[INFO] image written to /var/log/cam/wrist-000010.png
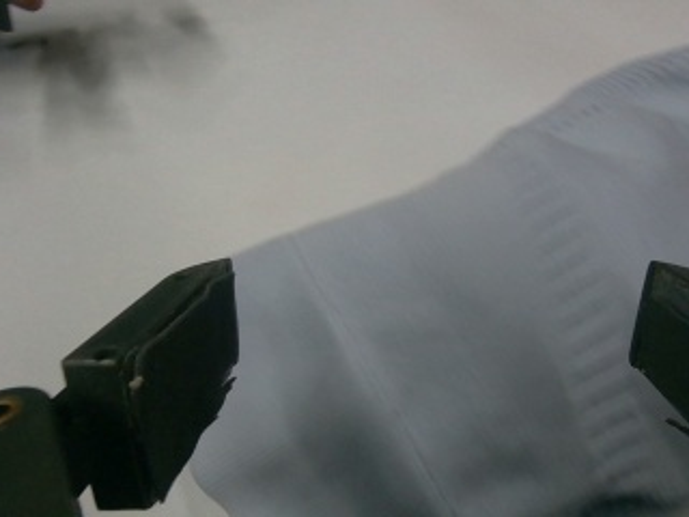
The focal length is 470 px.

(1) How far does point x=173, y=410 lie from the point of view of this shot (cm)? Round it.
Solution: 7 cm
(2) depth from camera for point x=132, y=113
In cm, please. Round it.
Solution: 31 cm
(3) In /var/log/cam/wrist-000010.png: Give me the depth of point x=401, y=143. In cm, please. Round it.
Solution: 26 cm
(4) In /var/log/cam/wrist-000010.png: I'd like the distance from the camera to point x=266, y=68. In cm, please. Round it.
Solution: 33 cm
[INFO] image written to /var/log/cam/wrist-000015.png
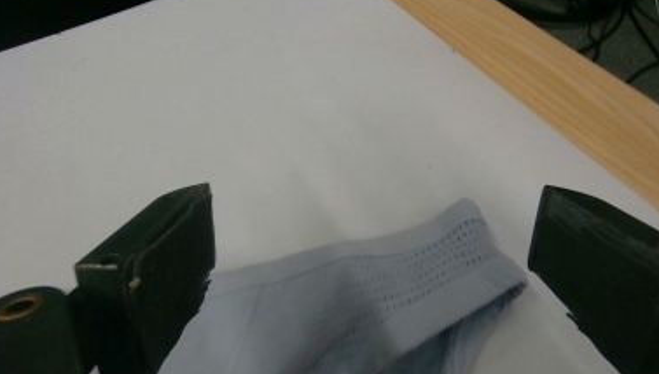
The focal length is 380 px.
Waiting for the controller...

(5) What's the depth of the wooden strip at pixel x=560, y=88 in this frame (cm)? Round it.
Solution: 28 cm
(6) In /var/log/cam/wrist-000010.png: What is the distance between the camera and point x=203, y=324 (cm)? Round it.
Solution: 8 cm
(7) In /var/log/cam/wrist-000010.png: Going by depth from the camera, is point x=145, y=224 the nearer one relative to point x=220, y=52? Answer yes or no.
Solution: yes
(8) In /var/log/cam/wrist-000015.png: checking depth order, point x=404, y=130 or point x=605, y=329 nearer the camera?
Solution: point x=605, y=329
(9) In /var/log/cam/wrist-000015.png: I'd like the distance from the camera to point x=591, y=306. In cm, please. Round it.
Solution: 7 cm
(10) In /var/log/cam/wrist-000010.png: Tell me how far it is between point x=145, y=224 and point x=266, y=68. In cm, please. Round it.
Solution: 15 cm
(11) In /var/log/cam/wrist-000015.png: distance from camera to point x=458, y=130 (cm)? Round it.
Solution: 24 cm
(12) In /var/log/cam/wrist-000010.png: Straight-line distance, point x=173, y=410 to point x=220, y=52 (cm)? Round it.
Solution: 33 cm
